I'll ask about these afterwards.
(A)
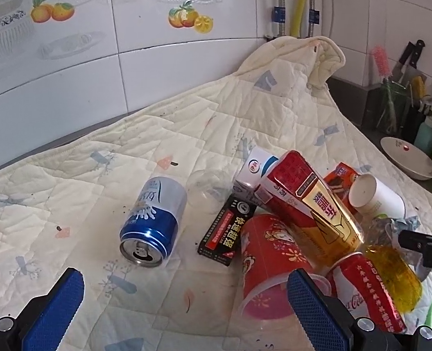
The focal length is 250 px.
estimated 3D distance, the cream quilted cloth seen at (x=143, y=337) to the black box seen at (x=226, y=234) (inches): 6.3
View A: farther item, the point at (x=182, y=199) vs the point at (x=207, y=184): point at (x=207, y=184)
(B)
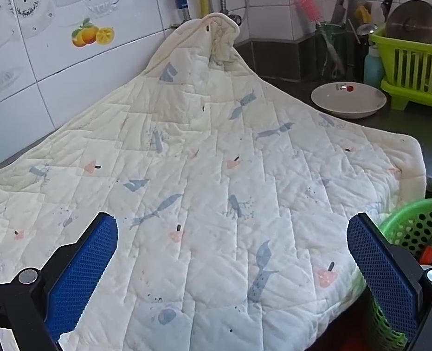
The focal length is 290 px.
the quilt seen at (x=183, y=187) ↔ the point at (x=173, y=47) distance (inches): 12.4
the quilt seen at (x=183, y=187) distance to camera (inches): 19.3
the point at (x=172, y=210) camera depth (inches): 17.7
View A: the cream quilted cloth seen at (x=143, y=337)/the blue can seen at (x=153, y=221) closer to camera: cream quilted cloth
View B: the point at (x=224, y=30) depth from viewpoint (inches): 21.2
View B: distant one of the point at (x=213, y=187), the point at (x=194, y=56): point at (x=194, y=56)
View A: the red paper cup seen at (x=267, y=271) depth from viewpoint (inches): 8.2
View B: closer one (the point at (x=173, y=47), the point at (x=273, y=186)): point at (x=273, y=186)
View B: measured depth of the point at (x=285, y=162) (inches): 19.3
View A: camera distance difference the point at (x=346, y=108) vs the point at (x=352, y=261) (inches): 19.0
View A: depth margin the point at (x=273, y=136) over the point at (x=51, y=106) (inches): 6.5
